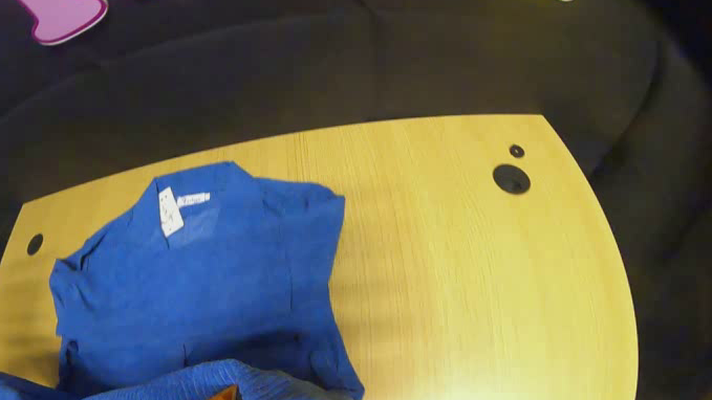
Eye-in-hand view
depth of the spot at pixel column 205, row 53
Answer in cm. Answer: It's roughly 35.2 centimeters from the lens.
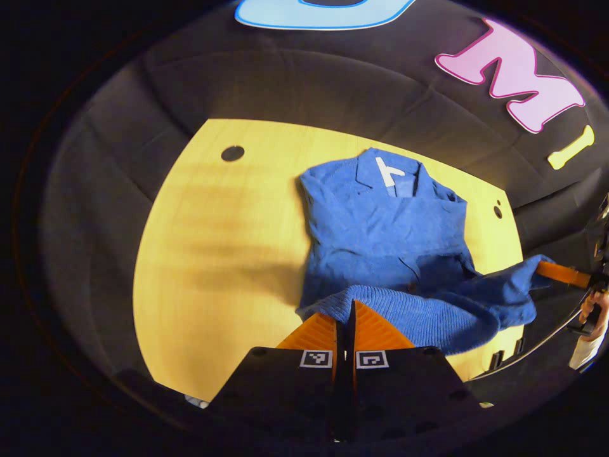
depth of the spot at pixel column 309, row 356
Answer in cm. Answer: It's roughly 7.2 centimeters from the lens.
